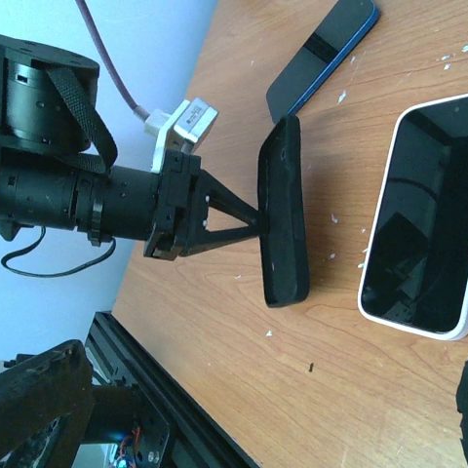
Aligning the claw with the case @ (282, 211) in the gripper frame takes 4 millimeters to the right and 56 millimeters down.
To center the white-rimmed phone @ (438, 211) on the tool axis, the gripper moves 97 millimeters to the right and 22 millimeters down.
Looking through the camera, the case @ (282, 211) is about 310 millimeters away.
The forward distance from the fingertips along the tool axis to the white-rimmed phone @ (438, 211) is 141 millimeters.
